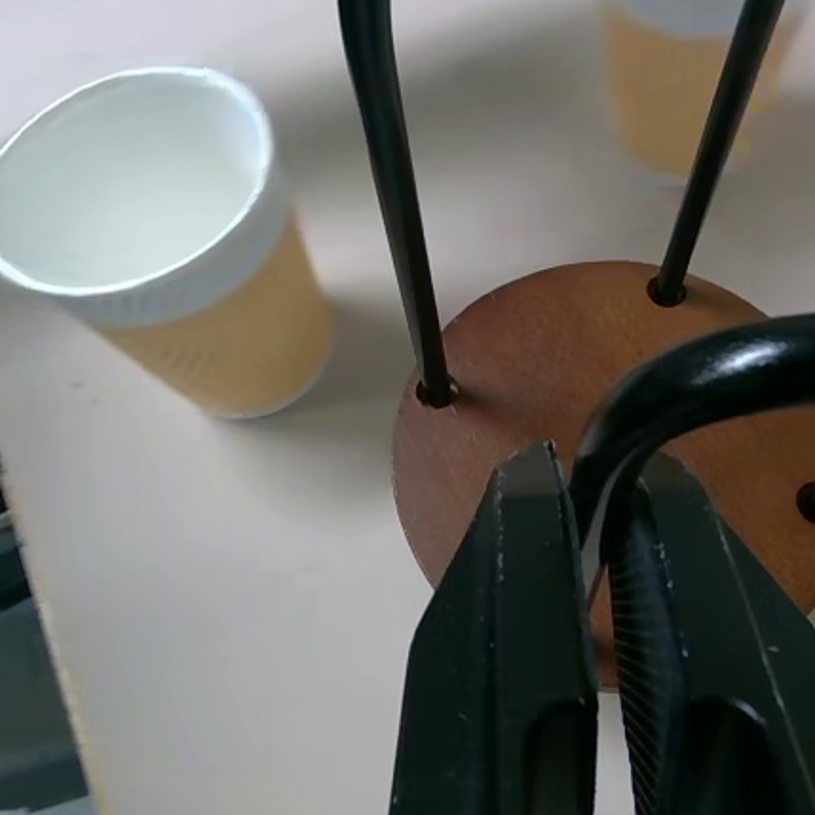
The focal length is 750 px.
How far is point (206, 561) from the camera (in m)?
0.229
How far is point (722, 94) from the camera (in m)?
0.131
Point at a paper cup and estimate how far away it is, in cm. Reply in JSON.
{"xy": [133, 206], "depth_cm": 22.8}
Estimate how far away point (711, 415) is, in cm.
6.6
